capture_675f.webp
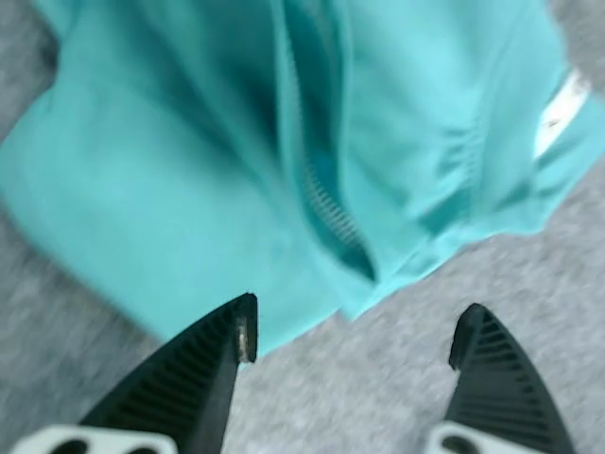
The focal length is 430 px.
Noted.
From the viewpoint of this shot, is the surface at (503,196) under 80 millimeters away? no
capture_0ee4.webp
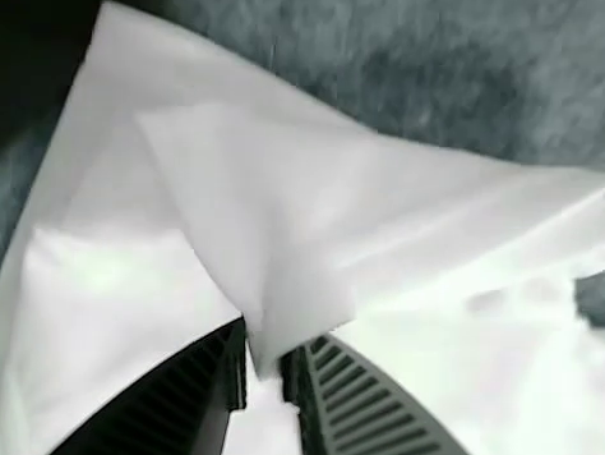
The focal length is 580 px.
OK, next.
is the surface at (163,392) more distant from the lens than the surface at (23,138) no
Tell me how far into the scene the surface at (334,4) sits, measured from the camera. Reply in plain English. The surface at (334,4) sits about 137 millimeters away.
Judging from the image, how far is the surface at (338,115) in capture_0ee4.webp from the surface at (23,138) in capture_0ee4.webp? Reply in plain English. That's roughly 82 millimeters.
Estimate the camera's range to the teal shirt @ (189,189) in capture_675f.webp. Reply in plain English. It's roughly 163 millimeters from the lens.
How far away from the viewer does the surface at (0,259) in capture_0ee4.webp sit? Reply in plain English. About 156 millimeters from the camera.
